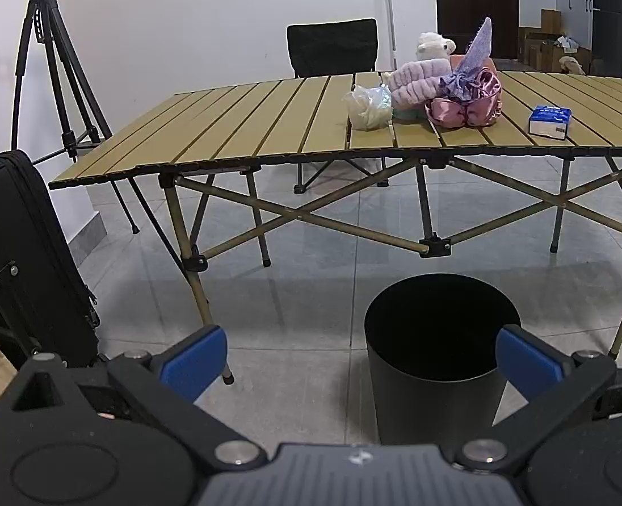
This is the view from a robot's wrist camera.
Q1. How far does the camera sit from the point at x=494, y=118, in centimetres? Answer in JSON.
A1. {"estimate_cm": 52.1}

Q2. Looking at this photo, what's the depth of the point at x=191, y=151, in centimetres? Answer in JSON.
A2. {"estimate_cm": 57.2}

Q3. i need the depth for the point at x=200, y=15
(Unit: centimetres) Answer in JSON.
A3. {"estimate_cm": 190.7}

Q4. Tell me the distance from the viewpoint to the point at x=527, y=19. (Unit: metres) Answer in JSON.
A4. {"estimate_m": 3.468}

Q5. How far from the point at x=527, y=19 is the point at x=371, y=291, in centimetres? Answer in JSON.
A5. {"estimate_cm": 404.1}

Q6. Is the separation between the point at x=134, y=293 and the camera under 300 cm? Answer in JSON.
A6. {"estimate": true}

